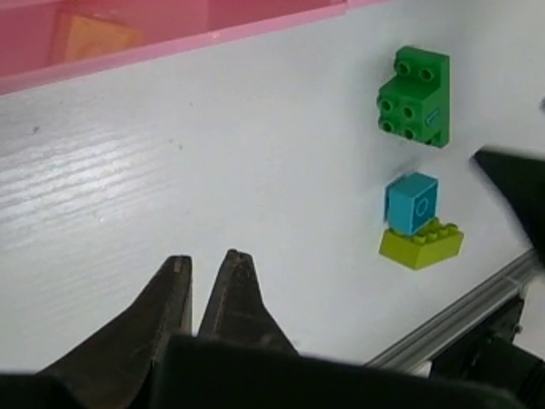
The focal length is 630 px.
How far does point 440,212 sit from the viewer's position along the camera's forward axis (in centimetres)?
53.2

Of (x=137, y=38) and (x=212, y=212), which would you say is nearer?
(x=137, y=38)

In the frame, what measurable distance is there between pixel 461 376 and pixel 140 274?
48.0 centimetres

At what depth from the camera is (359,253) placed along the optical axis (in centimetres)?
45.7

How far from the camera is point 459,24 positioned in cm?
44.5

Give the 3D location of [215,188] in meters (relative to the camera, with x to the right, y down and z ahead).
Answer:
(-0.030, -0.008, 0.324)

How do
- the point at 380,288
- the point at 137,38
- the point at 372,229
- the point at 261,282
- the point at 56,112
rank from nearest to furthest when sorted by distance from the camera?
the point at 137,38
the point at 56,112
the point at 261,282
the point at 372,229
the point at 380,288

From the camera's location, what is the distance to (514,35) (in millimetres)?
513

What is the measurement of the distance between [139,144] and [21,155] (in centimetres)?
5.7

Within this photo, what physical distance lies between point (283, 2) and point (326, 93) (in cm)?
13.8

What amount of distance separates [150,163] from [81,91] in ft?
0.17

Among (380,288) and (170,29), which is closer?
(170,29)

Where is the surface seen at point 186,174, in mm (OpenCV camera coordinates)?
(-42, -15, 305)

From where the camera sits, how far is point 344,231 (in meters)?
0.43

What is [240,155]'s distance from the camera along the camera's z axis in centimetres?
32.8

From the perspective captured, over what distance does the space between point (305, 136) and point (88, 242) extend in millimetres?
146

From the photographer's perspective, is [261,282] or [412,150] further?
[412,150]

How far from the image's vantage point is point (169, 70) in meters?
0.28

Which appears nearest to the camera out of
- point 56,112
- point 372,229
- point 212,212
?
point 56,112

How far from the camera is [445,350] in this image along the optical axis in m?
0.63

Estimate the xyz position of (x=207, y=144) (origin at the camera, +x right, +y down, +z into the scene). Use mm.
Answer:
(-33, -30, 307)

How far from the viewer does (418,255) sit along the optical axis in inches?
17.97

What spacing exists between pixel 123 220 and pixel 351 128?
6.67 inches
